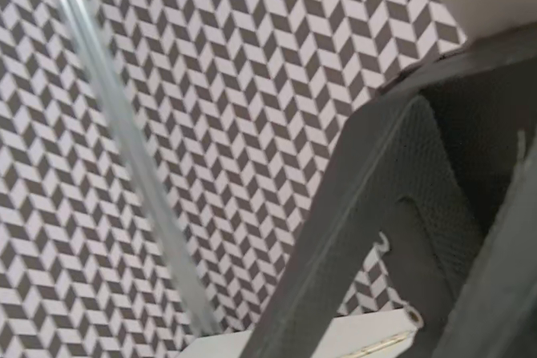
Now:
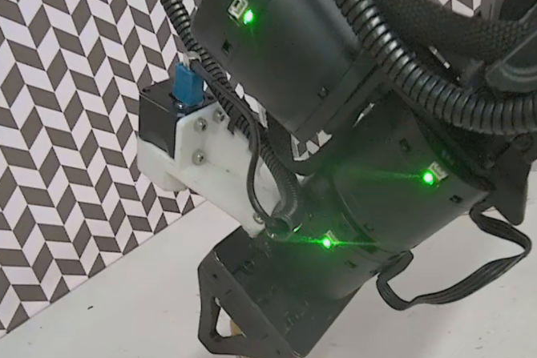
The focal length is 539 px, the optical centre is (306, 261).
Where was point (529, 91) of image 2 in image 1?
moved
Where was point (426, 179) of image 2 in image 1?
moved
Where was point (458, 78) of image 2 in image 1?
moved
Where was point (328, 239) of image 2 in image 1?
moved
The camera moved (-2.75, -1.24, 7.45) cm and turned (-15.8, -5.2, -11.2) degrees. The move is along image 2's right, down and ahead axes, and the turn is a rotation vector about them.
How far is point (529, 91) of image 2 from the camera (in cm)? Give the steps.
Same point in image 1: it moved, so can't triangulate
Estimated depth ≈ 16.8 cm
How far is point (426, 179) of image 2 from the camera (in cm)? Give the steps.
Same point in image 1: it moved, so can't triangulate
Estimated depth ≈ 20.5 cm
